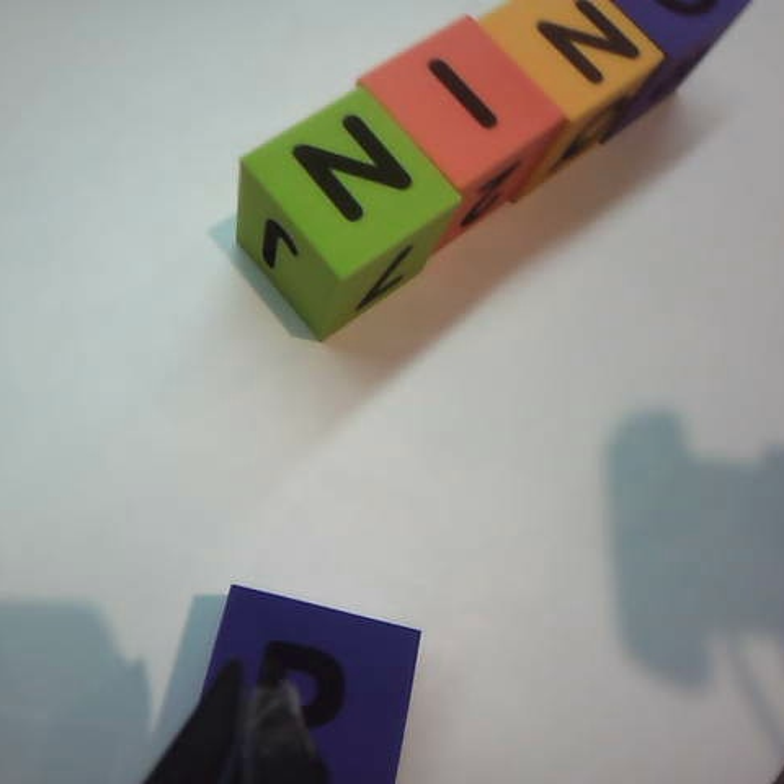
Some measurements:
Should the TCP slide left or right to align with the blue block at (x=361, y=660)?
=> right
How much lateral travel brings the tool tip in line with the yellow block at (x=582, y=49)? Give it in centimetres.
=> right by 9.8 cm
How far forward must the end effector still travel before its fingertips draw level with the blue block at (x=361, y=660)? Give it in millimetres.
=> around 68 mm
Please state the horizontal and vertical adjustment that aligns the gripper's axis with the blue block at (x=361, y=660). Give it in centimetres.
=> right by 1.9 cm and down by 7.1 cm
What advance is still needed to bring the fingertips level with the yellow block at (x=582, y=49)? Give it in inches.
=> around 8.7 in
